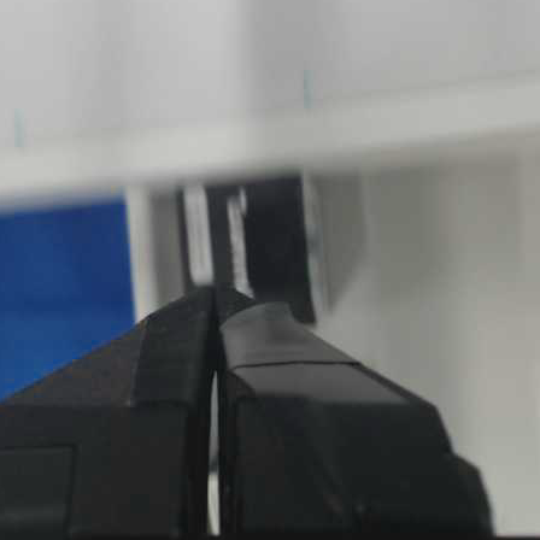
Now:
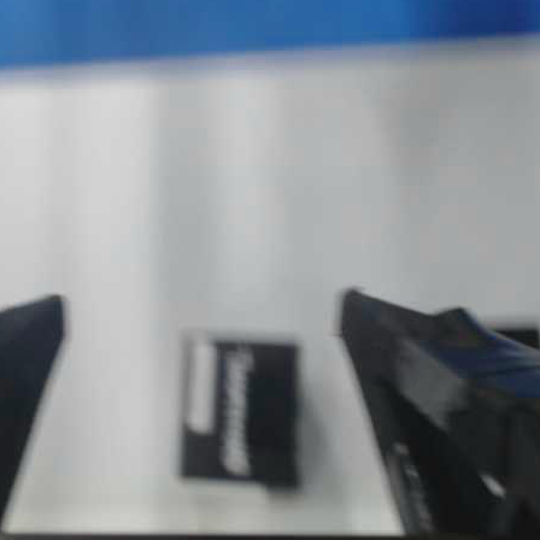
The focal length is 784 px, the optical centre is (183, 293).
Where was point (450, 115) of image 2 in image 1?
out of view
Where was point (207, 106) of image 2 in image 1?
out of view
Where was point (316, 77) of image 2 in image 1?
out of view
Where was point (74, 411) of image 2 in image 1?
[144, 22]
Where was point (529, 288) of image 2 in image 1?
out of view
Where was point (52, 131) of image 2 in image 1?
out of view
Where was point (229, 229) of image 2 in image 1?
out of view
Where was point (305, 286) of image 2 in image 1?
out of view
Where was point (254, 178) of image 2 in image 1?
out of view
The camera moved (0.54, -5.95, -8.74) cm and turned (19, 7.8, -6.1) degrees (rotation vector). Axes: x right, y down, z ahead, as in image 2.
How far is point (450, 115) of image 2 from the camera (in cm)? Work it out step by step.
In image 1: out of view, so can't triangulate
Depth ≈ 38.9 cm
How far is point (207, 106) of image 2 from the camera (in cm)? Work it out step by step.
In image 1: out of view, so can't triangulate
Depth ≈ 40.4 cm
